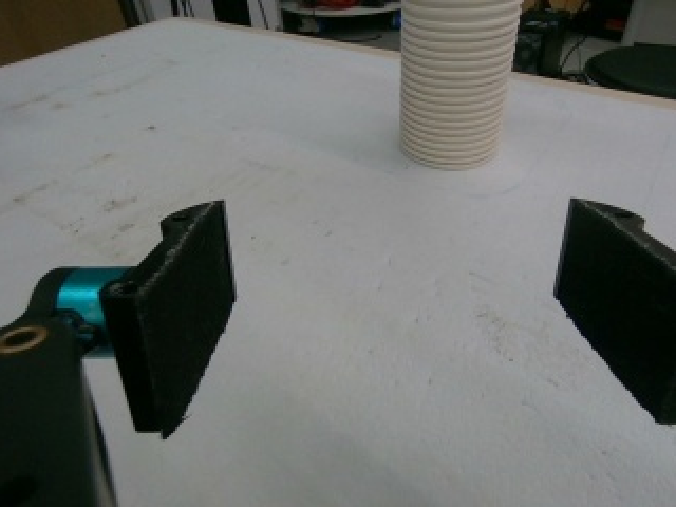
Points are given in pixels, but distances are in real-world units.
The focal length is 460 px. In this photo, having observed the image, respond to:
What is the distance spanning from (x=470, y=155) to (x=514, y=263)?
98mm

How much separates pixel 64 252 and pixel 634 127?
1.325 feet

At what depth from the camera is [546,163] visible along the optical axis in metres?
0.31

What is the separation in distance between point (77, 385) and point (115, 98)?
0.47 meters

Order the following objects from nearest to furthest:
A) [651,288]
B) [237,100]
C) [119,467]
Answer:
1. [651,288]
2. [119,467]
3. [237,100]

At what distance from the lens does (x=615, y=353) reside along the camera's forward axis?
0.292 ft

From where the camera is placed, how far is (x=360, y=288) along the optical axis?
0.764 feet

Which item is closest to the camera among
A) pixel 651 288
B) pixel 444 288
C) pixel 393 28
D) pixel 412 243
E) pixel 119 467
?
pixel 651 288

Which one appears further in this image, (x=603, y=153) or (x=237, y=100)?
(x=237, y=100)

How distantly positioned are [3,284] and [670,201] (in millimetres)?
387

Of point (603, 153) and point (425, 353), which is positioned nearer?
point (425, 353)

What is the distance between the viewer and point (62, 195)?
1.060 feet

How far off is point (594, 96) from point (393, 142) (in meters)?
0.19

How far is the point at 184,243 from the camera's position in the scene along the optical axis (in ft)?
0.29

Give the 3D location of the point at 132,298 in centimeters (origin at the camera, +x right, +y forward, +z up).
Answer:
(-3.1, 7.2, -0.7)

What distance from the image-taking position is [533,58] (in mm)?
1584

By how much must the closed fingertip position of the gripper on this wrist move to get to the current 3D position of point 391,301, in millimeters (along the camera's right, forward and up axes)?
(13, 113, -17)

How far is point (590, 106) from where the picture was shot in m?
0.37

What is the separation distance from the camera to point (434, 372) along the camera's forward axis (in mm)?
192

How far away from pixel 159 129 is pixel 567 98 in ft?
1.15

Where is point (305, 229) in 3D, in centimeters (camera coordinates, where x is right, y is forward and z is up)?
(-1.9, 27.4, 1.4)

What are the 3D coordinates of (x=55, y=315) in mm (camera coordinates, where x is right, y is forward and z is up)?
(-48, 80, -11)

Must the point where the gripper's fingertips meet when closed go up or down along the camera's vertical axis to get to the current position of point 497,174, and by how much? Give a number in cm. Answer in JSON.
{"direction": "up", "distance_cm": 6.0}

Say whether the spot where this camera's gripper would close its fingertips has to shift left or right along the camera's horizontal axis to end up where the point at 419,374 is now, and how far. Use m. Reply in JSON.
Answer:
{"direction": "right", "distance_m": 0.020}

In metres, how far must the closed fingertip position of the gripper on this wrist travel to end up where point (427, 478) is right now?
0.09

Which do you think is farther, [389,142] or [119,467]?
[389,142]

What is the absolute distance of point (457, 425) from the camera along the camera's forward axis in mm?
173
